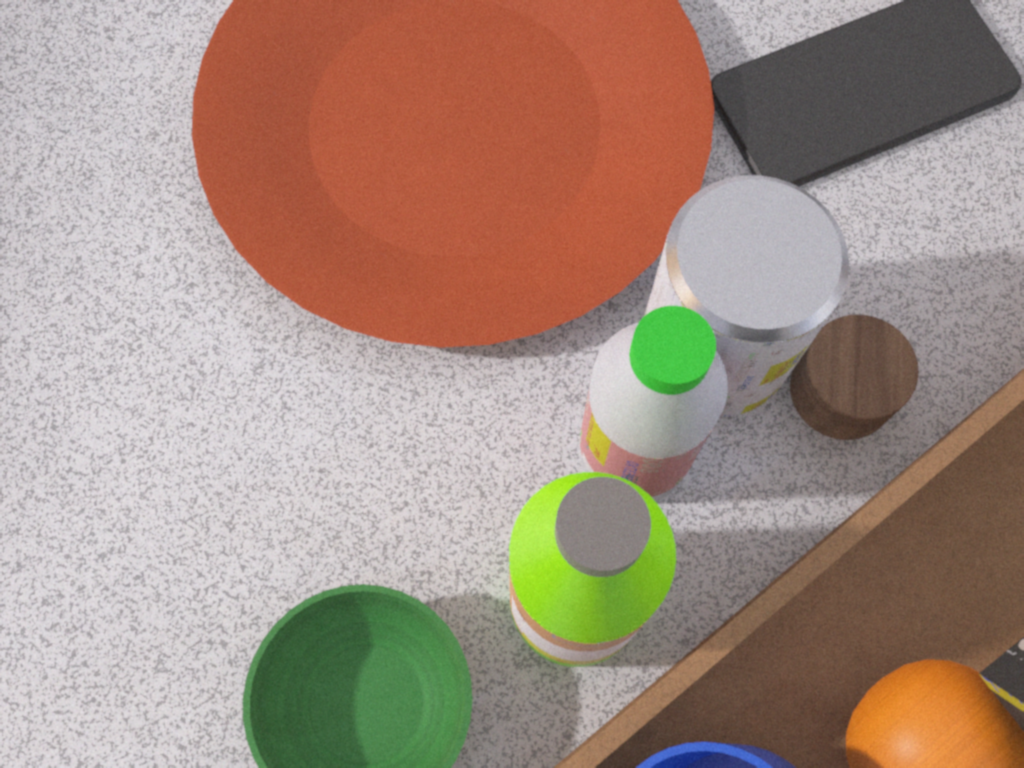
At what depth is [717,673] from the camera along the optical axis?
514 millimetres

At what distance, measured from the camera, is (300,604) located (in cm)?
49.1

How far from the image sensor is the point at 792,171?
1.929ft

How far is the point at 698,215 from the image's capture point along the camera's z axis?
1.533ft

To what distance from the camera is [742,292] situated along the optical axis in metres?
0.46

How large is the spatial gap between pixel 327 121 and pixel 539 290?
0.15 m

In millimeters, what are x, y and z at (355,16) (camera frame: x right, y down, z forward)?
(-84, -198, 620)

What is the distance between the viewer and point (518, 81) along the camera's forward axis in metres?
0.61

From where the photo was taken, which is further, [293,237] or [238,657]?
[293,237]

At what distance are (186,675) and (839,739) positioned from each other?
0.29 metres

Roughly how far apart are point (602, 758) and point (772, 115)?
1.117 ft

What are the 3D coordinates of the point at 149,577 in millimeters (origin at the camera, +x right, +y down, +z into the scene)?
(-167, 89, 531)

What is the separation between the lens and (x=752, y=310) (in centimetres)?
45.4

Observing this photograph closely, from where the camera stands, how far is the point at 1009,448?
1.793 ft

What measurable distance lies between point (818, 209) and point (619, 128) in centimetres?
15.9

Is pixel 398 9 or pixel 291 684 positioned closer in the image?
pixel 291 684

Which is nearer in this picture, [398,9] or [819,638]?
[819,638]
